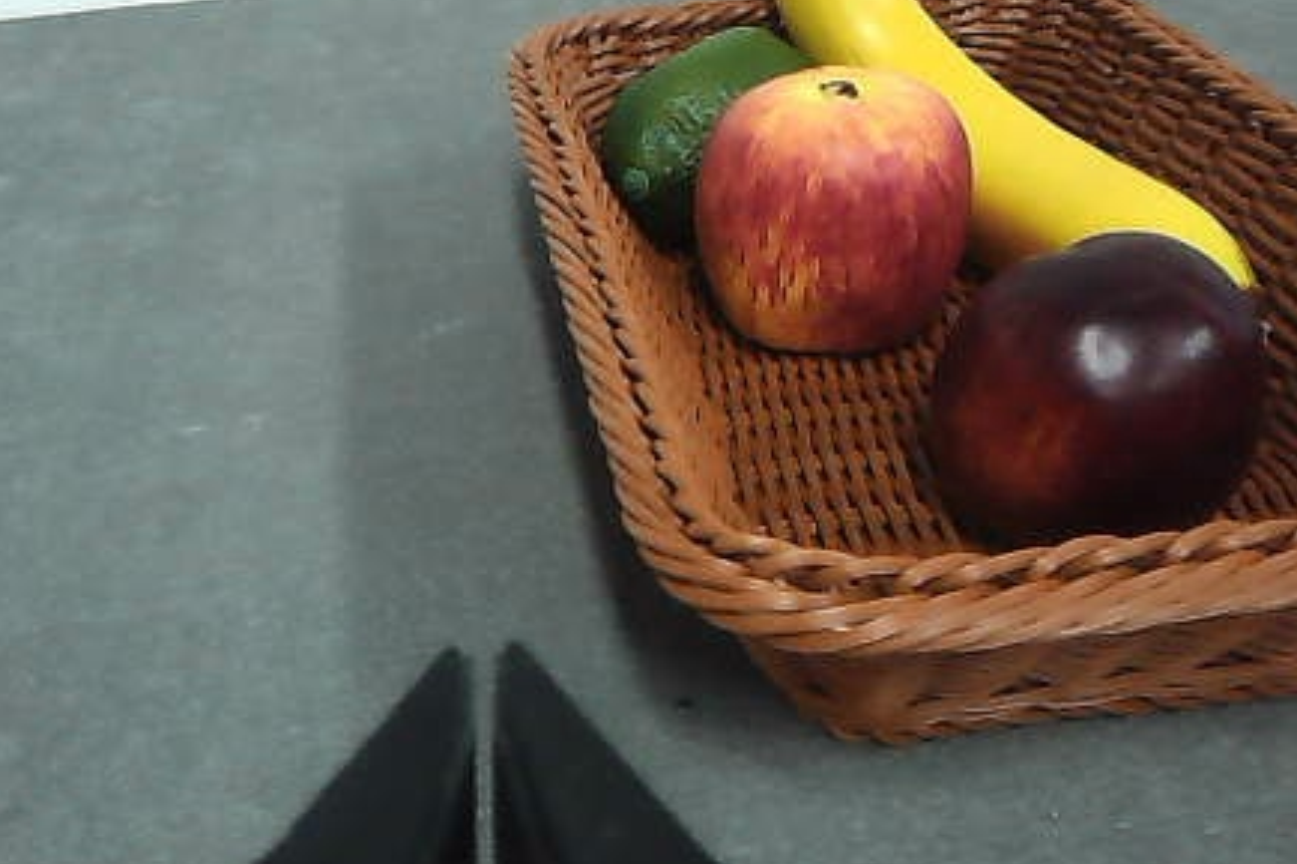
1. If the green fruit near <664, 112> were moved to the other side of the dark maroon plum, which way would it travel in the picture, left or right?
right
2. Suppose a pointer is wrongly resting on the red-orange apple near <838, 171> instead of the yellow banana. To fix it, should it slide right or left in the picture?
right
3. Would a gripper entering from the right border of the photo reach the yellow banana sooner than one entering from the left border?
yes
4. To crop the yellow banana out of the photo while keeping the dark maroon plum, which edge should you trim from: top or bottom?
top
